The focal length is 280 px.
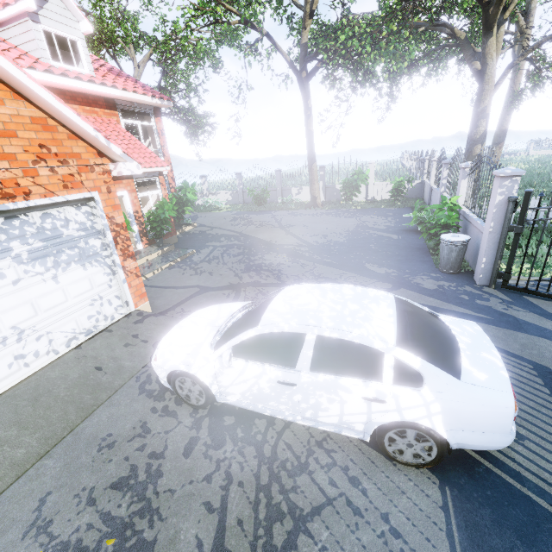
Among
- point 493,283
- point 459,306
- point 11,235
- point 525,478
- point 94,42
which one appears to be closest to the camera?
point 525,478

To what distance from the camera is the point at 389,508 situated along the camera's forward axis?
2635 millimetres

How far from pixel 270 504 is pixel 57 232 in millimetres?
5140

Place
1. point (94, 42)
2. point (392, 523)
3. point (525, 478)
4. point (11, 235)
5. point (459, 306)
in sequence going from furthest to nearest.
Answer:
1. point (94, 42)
2. point (459, 306)
3. point (11, 235)
4. point (525, 478)
5. point (392, 523)

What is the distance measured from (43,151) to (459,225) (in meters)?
10.1

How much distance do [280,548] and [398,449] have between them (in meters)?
1.51

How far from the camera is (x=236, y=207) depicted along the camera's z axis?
21.7m

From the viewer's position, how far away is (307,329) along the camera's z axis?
302cm

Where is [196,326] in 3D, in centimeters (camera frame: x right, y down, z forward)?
(-123, 78, 424)

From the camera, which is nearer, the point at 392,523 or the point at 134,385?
the point at 392,523

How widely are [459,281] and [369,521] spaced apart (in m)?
6.06

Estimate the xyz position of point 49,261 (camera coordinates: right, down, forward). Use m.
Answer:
(-3.79, -0.24, 4.62)

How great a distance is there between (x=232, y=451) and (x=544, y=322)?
5.89 m

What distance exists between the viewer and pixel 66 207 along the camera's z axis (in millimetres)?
4824

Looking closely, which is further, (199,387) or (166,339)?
(166,339)

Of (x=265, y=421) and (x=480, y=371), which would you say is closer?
(x=480, y=371)

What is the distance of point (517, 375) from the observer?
3984 millimetres

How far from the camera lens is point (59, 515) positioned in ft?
9.25

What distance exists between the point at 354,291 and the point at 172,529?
10.5 feet

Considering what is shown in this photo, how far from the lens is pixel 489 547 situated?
7.63ft

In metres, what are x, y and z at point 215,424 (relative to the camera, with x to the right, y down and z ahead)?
(-0.80, 1.97, 3.65)

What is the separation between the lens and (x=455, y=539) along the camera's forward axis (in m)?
2.39

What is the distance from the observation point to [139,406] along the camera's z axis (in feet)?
13.3
